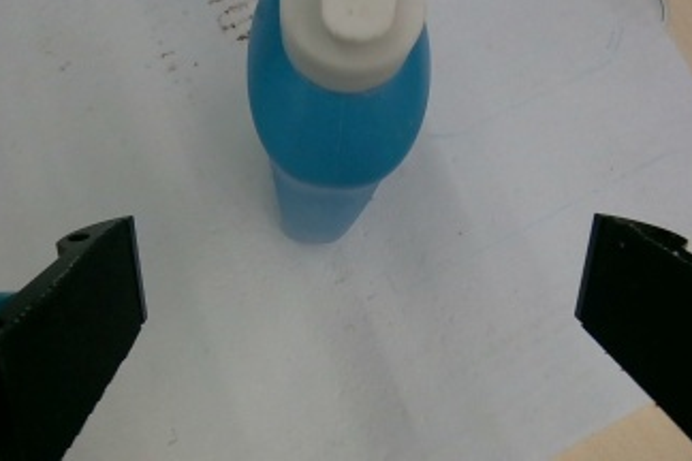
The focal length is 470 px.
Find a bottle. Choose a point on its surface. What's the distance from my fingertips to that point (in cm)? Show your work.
Where the fingertips would meet: at (345, 231), depth ≈ 11.2 cm
Bottle: at (338, 41), depth ≈ 9.1 cm
Forward = object depth - fingertip depth = 9.1 - 11.2 = -2.1 cm
Right of the fingertips ≈ -0.3 cm
Down from the fingertips ≈ -3.9 cm
Straight-line distance = √(forward² + right² + down²) = √((-2.1)² + (-0.3)² + (-3.9)²) = 4.4 cm
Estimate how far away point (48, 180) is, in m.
0.28
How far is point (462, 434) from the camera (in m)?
0.27
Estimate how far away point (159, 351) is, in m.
0.27
